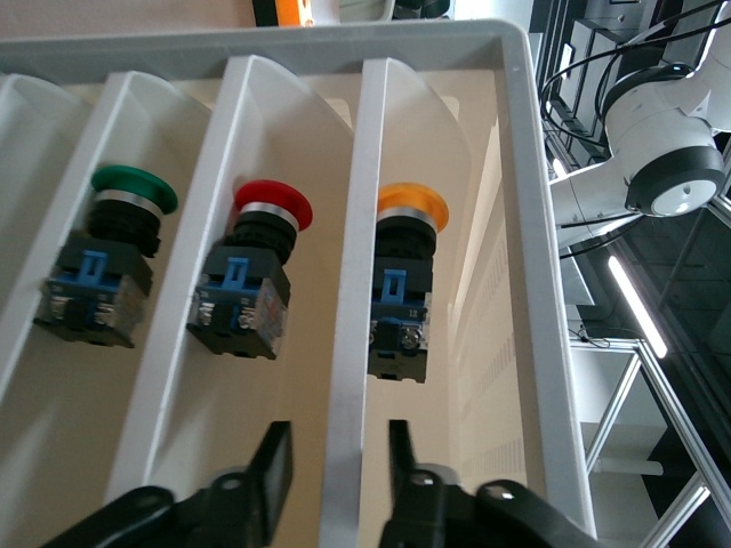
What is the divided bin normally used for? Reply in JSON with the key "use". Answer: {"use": "storing and sorting small parts"}
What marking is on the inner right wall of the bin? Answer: It has faint rows of small raised lines or ridges.
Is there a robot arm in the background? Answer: Yes, a white robot arm is visible at the upper right.
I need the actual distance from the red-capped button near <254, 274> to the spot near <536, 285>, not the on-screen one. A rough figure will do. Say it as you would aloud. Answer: eleven centimetres
